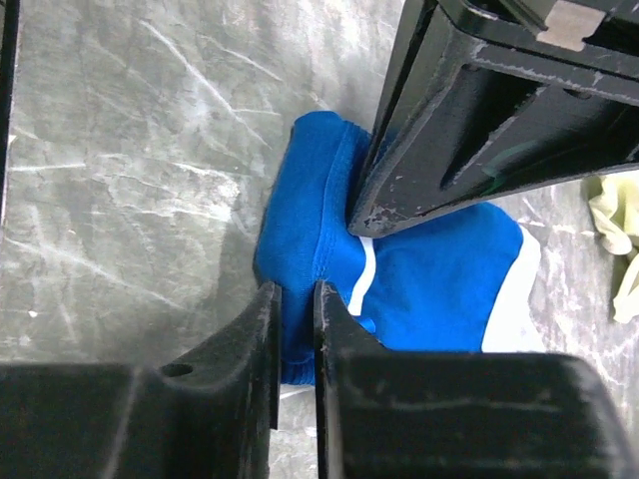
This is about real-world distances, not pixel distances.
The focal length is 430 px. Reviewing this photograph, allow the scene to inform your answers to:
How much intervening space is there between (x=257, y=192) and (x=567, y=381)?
13.1 centimetres

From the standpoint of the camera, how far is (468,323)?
199 mm

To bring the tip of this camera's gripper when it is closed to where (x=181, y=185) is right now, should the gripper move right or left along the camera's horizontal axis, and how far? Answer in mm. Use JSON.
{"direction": "left", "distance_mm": 39}

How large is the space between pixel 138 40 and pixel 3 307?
8.4 centimetres

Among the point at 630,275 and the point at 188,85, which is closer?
the point at 188,85

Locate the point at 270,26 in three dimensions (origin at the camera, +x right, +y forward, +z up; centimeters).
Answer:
(-1.8, 15.5, 7.7)

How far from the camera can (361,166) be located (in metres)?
0.161

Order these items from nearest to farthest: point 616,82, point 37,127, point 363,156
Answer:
point 616,82 → point 37,127 → point 363,156

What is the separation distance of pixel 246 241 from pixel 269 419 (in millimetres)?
66

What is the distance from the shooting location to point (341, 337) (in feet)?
0.310

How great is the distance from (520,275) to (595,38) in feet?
0.493

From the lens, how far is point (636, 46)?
0.092 m

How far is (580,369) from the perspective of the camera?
0.035m

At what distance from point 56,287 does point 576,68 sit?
0.140 meters

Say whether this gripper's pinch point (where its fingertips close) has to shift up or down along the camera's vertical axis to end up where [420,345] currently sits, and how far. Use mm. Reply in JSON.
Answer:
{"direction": "down", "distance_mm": 28}

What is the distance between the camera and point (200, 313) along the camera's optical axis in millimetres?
144

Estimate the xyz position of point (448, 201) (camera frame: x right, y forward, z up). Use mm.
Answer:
(43, 143, 13)

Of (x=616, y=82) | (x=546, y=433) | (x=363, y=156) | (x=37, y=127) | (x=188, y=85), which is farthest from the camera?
(x=363, y=156)

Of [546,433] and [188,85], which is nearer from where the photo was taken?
[546,433]

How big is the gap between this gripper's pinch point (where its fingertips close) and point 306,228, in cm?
2.2

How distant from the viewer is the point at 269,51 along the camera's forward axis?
0.508 feet

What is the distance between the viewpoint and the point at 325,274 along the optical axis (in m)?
0.151

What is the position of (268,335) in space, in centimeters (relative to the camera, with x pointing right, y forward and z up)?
(-1.2, 10.5, -2.3)

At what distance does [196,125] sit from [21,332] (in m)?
0.078

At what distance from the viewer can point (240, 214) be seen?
15.1cm

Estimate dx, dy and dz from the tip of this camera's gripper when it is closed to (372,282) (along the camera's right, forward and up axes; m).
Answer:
(0.027, 0.028, 0.000)
